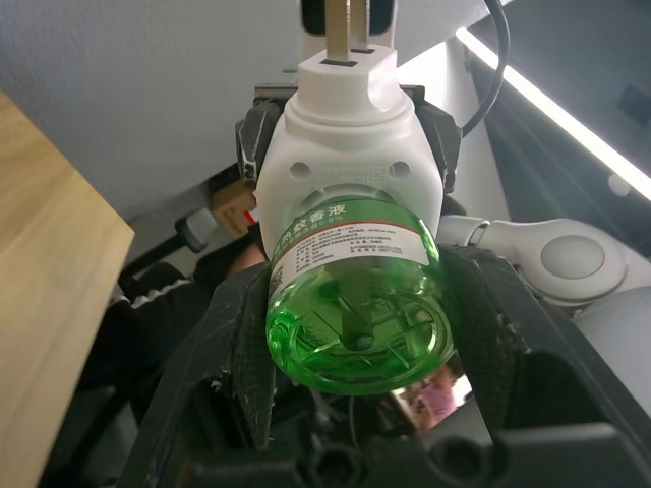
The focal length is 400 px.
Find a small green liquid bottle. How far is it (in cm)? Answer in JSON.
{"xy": [358, 325], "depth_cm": 8.7}
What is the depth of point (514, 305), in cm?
6.9
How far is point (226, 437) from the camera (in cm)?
6.7
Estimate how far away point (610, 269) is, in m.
0.28
